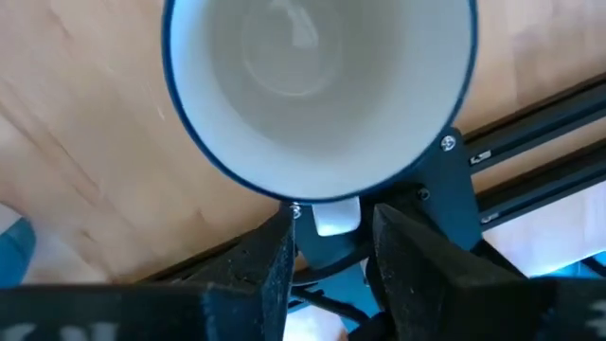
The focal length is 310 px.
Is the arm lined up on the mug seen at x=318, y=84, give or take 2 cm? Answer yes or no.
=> No
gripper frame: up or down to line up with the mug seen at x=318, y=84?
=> Up
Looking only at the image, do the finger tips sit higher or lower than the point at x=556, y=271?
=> Higher
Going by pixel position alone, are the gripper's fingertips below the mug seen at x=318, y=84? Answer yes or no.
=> Yes
